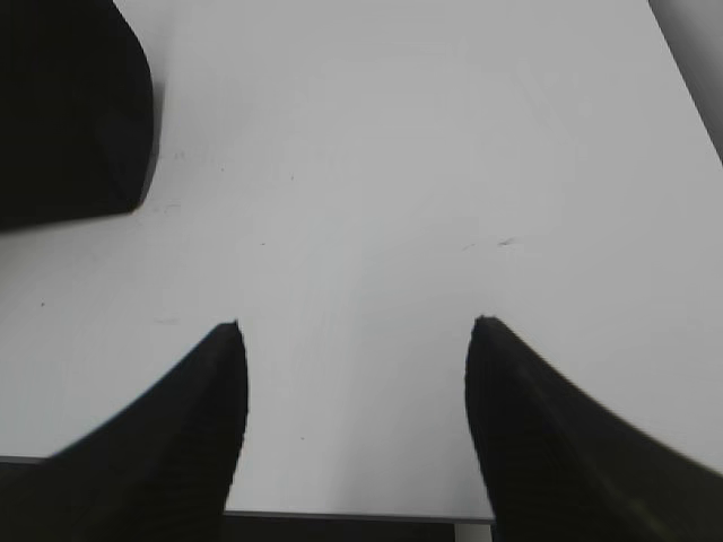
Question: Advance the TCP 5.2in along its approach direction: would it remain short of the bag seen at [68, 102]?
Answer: Yes

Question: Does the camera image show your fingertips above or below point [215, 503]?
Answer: Above

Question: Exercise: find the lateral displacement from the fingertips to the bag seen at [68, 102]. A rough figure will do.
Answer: Left: 17cm

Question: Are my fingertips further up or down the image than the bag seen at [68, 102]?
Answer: Down

